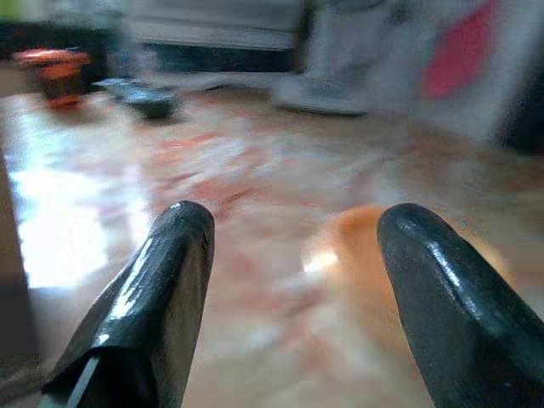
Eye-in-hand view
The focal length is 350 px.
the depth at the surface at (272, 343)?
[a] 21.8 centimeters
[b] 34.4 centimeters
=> a
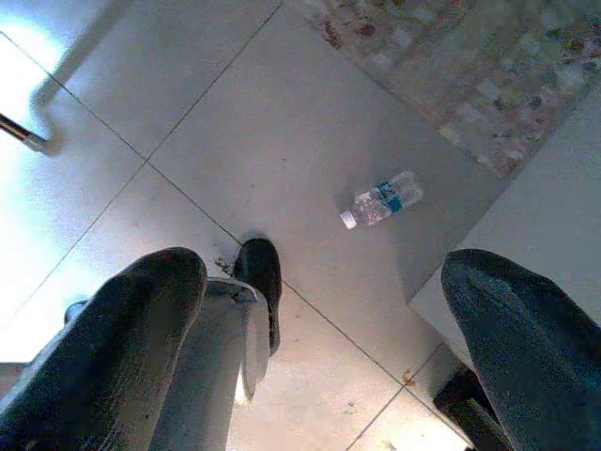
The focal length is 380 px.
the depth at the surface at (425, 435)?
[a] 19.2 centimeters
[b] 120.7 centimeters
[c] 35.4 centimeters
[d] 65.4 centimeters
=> d
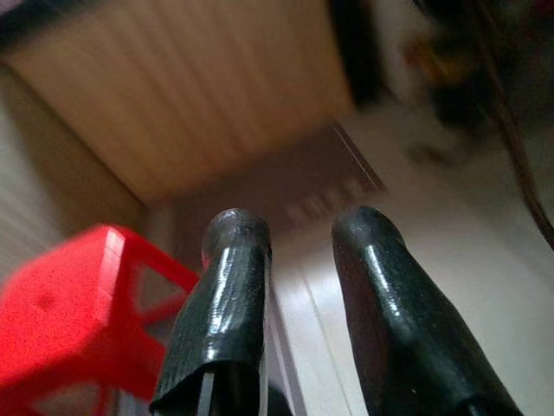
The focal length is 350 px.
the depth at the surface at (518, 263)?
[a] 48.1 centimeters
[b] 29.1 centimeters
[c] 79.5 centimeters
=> c
